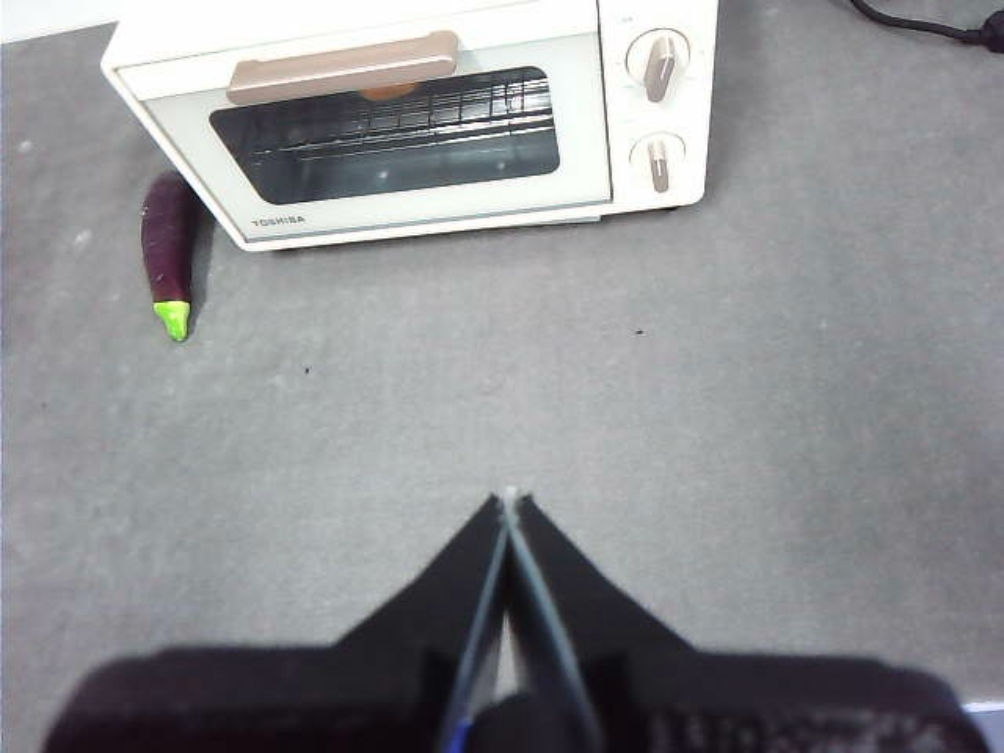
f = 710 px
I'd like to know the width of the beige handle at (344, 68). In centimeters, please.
~2.3 cm

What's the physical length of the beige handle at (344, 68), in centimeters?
~12.9 cm

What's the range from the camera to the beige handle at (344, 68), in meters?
~0.394 m

